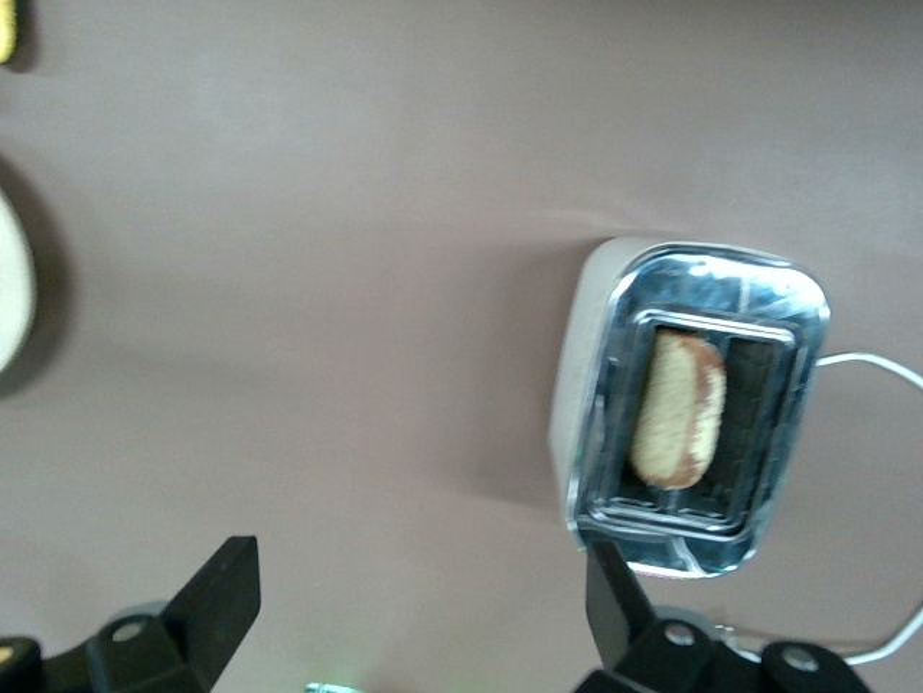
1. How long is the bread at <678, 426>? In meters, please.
Lengthwise, the bread at <678, 426> comes in at around 0.108 m.
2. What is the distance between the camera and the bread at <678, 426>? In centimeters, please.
The distance from the camera to the bread at <678, 426> is 38.0 cm.
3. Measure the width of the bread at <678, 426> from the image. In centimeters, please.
Side to side, the width of the bread at <678, 426> is about 5.3 cm.
